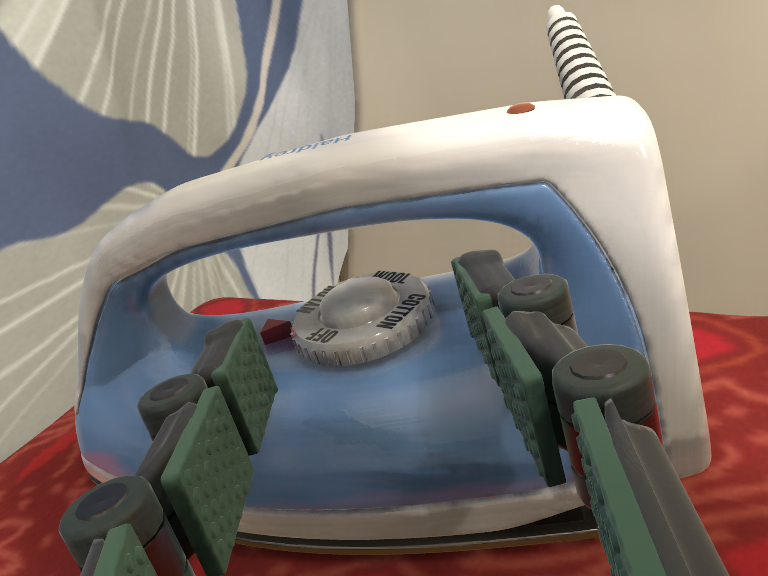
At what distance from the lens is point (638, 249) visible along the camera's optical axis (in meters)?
0.18

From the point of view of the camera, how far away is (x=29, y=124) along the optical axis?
0.39m

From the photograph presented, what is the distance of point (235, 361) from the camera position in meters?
0.16

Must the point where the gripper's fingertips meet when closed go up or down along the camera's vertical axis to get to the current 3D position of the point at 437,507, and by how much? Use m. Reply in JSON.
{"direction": "down", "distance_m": 0.048}

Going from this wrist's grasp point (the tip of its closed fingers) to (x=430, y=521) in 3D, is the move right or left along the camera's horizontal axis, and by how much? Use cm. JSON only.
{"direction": "right", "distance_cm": 1.9}

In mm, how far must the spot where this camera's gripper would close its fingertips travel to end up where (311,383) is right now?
49

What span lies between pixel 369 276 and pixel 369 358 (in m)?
0.04

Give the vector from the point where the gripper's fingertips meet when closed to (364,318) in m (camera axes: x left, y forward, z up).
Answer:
(0.001, 0.048, 0.008)

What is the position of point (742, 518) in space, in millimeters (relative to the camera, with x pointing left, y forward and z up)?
(-102, 188, -66)

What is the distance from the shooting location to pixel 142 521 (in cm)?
11.2

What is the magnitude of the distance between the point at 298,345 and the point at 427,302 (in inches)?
1.81

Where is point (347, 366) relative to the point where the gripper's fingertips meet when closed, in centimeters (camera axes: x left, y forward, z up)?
(0.6, 4.5, -0.8)

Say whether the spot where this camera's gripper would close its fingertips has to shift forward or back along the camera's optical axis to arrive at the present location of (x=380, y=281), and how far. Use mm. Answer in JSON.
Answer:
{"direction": "forward", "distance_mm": 61}

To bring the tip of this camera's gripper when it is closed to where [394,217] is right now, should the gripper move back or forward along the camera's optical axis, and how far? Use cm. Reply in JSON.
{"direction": "forward", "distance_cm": 2.6}

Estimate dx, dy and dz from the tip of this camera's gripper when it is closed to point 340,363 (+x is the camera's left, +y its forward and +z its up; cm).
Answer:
(0.9, 4.3, -0.7)

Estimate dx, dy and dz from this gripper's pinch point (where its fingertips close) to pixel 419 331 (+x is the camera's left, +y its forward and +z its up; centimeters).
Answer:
(-1.7, 4.7, 0.3)

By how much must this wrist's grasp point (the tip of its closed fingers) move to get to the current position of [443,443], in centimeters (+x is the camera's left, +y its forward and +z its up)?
(-2.3, 2.1, -2.7)

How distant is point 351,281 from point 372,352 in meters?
0.04

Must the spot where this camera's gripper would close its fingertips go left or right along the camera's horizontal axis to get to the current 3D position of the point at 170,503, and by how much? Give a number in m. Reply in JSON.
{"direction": "left", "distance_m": 0.036}

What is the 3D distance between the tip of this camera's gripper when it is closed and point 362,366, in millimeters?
44
